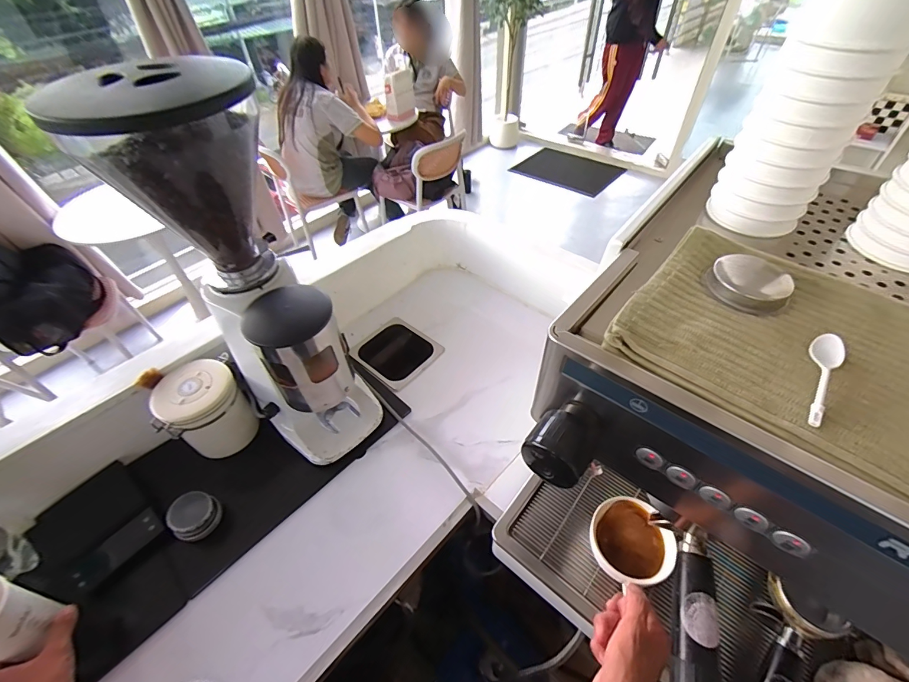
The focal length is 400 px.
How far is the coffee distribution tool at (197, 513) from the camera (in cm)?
63.7
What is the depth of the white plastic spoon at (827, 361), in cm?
26.9
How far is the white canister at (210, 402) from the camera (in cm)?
72.8
